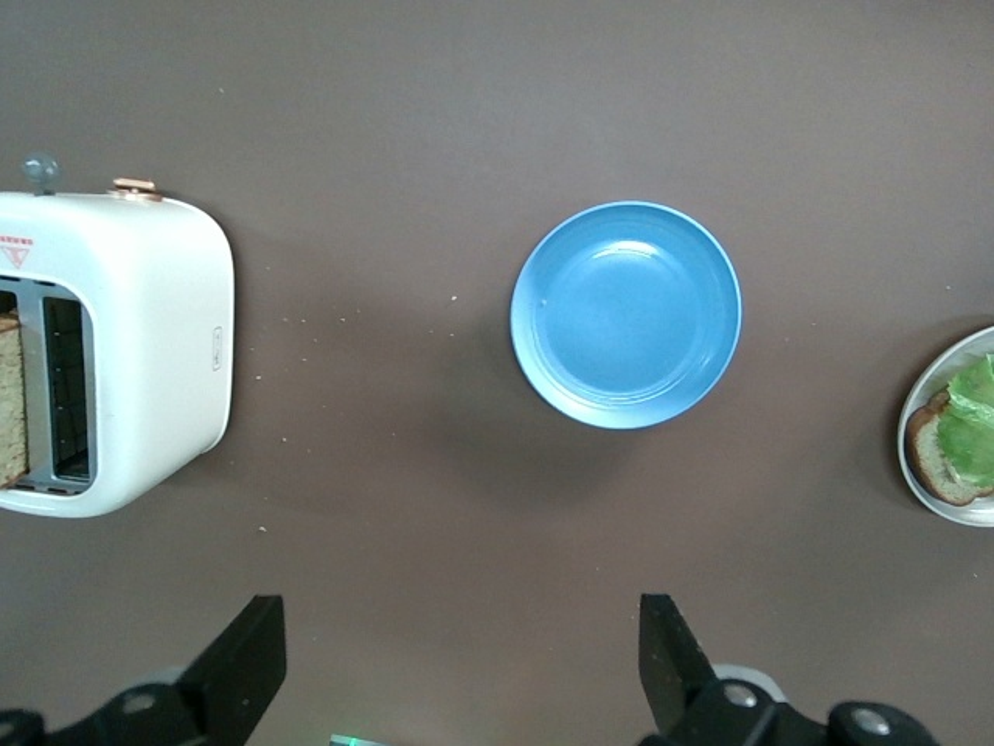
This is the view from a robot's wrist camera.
<question>on the wrist cam picture how far up or down is the blue plate at (626, 303) from where the fingers aim
No need to be exact.</question>
<answer>97 millimetres up.</answer>
<question>Please give the horizontal and the vertical move that line up the jaws with the toaster at (115, 278). No need to be exact.</question>
<answer>238 millimetres left; 107 millimetres up.</answer>
<question>find the forward offset of the blue plate at (626, 303) from the fingertips along the approach axis
No need to be exact.</question>
<answer>382 millimetres.</answer>
